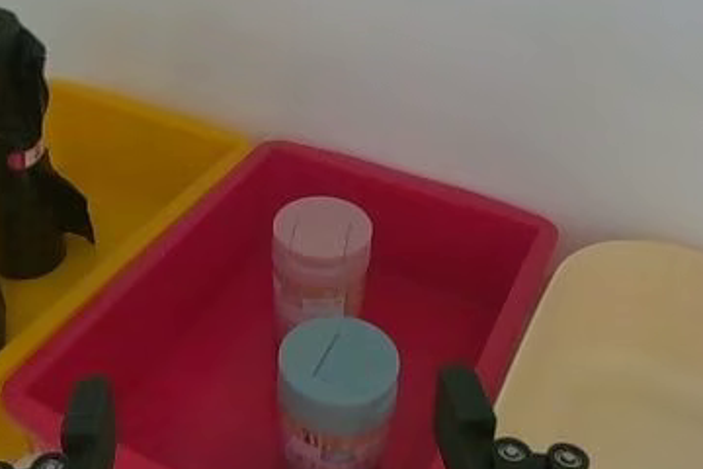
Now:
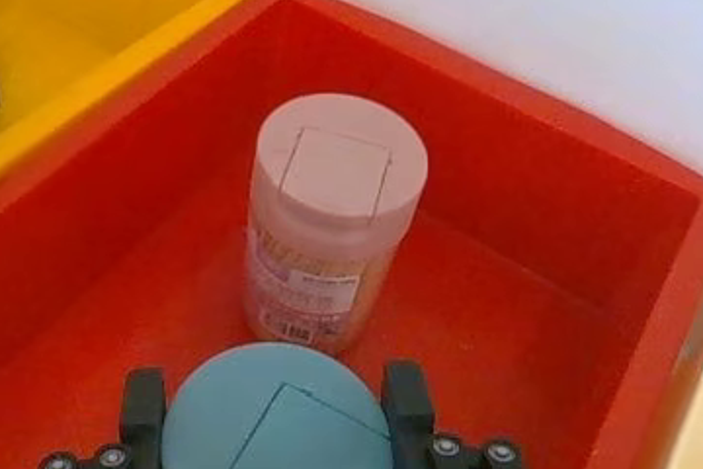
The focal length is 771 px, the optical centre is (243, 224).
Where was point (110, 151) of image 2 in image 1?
[185, 249]
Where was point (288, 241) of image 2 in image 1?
[298, 279]
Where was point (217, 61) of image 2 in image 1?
[239, 191]
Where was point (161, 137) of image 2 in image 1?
[211, 240]
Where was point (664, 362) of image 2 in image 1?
[518, 310]
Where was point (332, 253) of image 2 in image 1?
[325, 282]
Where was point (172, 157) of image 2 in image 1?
[219, 253]
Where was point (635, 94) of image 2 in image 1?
[488, 173]
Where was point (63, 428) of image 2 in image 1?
[178, 421]
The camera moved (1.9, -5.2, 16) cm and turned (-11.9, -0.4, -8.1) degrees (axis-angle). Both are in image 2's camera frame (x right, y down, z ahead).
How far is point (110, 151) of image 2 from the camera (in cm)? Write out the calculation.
Match in image 1: (185, 249)
Lens distortion: small
Corrected for the turn = (185, 249) rotated by (11.9, 0.4, 8.1) degrees = (198, 80)
Parallax in x = 198 - 110 = 88 px
Pixels from centre = 198 - 243 = -45 px
Depth = (focal length × move right - pixels from centre × move ahead) / parallax = (771 × 1.9 - (-45) × 16) / 88 = (1464.9 - (-720)) / 88 = 2184.9 / 88 = 24.8 cm
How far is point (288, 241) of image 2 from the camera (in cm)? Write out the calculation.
Match in image 1: (298, 279)
Lens distortion: small
Corrected for the turn = (298, 279) rotated by (11.9, 0.4, 8.1) degrees = (307, 126)
Parallax in y = 126 - 241 = -115 px
Pixels from centre = 126 - 224 = -98 px
Depth = (focal length × move down - pixels from centre × move ahead) / parallax = (771 × (-5.2) - (-98) × 16) / (-115) = (-4009.2 - (-1568)) / (-115) = -2441.2 / (-115) = 21.2 cm
